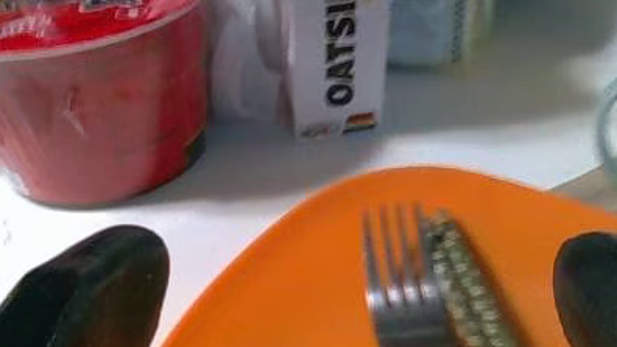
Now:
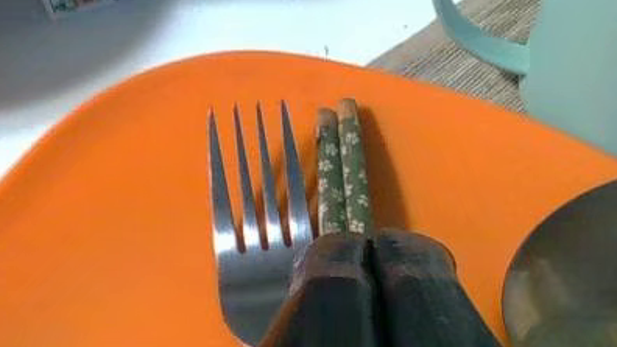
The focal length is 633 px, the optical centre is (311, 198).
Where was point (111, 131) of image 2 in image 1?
[352, 215]
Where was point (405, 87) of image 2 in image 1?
[572, 209]
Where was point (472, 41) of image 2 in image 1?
out of view
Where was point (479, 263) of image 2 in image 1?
out of view
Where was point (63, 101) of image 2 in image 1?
[304, 193]
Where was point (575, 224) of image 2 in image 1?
out of view
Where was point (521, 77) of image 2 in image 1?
out of view
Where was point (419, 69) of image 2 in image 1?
[581, 200]
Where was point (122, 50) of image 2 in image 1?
[348, 168]
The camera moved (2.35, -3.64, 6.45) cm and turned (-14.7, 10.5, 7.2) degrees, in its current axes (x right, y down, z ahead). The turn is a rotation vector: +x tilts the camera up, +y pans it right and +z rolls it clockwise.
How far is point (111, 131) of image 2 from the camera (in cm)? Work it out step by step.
Match in image 1: (352, 215)
Lens distortion: small
With the camera's turn undone = (352, 215) rotated by (14.7, -10.5, -7.2) degrees = (226, 52)
Shift in x = 226 - 111 = 115 px
Pixels from centre = 226 - 311 = -85 px
Depth = (focal length × move right - pixels from centre × move ahead) / shift = (633 × 2.35 - (-85) × 6.45) / 115 = (1487.55 - (-548.25)) / 115 = 2035.8 / 115 = 17.7 cm
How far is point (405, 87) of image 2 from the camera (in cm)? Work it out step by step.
Match in image 1: (572, 209)
Lens distortion: small
With the camera's turn undone = (572, 209) rotated by (14.7, -10.5, -7.2) degrees = (440, 22)
Shift in y = 22 - 87 = -65 px
Pixels from centre = 22 - 198 = -176 px
Depth = (focal length × move down - pixels from centre × move ahead) / shift = (633 × (-3.64) - (-176) × 6.45) / (-65) = (-2304.12 - (-1135.2)) / (-65) = -1168.92 / (-65) = 18.0 cm
